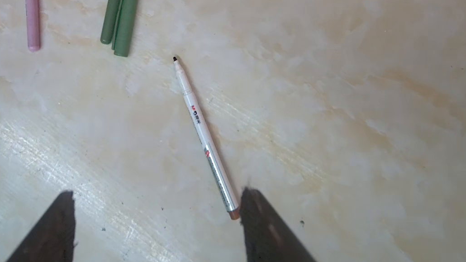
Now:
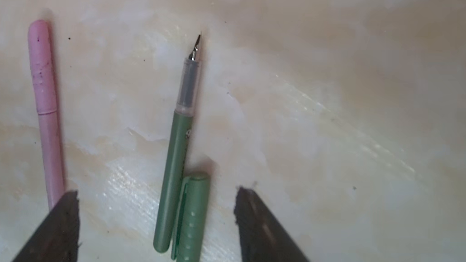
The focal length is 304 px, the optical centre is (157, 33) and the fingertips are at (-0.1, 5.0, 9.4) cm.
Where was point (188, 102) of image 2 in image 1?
out of view
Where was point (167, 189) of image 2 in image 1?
[110, 4]
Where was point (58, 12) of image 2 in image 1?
out of view
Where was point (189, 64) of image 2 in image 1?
out of view
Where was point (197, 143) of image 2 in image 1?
out of view
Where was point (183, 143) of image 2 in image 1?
out of view
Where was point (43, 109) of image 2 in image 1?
out of view
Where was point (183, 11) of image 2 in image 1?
out of view
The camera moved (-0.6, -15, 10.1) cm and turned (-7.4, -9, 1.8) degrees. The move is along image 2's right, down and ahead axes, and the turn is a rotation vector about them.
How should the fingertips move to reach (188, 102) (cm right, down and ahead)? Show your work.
In image 1: out of view, so can't triangulate
Depth by eye ≈ 17.8 cm
Right of the camera ≈ 1.8 cm
Down from the camera ≈ 3.8 cm
From the fingertips = (right, down, depth) - fingertips = (1.8, 3.8, 17.8) - (-0.1, 5.0, 9.4) = (1.9, -1.2, 8.4) cm
Between the fingers? no
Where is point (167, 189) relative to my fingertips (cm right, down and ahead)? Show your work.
In image 1: (110, 4)
Lens distortion: small
With the camera's turn undone = (110, 4) rotated by (7.4, 9, -1.8) degrees = (156, -35)
Parallax in y = -35 - 189 = -224 px
Pixels from centre = -35 - 33 = -68 px
Depth = (focal length * move down - pixels from centre * move ahead) / parallax = (304 * (-15) - (-68) * 10.1) / (-224) = (-4560 - (-686.8)) / (-224) = -3873.2 / (-224) = 17.3 cm
Right of the camera ≈ 0.6 cm
Down from the camera ≈ 8.4 cm
From the fingertips = (right, down, depth) - fingertips = (0.6, 8.4, 17.3) - (-0.1, 5.0, 9.4) = (0.7, 3.4, 7.9) cm
Between the fingers? no
